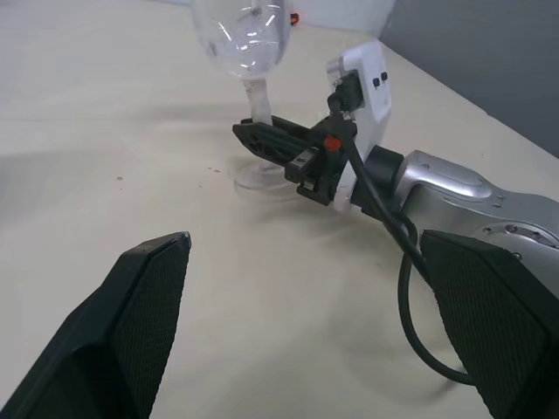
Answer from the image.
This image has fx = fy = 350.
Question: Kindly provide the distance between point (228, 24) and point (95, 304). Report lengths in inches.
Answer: Measured point to point, point (228, 24) and point (95, 304) are 8.6 inches apart.

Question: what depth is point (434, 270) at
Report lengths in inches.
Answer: Looking through the camera, point (434, 270) is about 3.8 inches away.

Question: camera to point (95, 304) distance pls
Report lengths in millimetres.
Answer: Seen from the camera, point (95, 304) lies at a depth of 63 millimetres.

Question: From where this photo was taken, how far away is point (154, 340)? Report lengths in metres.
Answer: Point (154, 340) appears at a camera distance of 0.073 metres.

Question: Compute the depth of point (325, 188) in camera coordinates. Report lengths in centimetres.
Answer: Point (325, 188) appears at a camera distance of 24.6 centimetres.

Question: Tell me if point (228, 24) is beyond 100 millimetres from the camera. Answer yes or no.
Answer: Yes.

